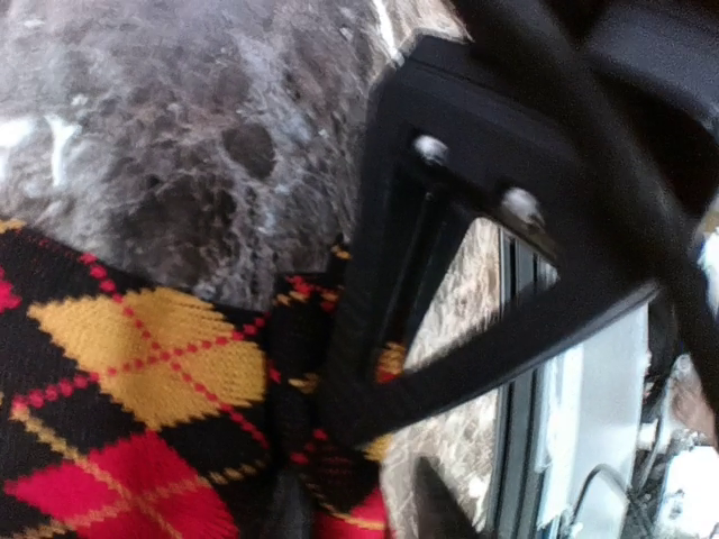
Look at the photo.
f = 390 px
In its own frame, the gripper should go toward the knit at (158, 407) by 0.044 m to the left and 0.031 m up.
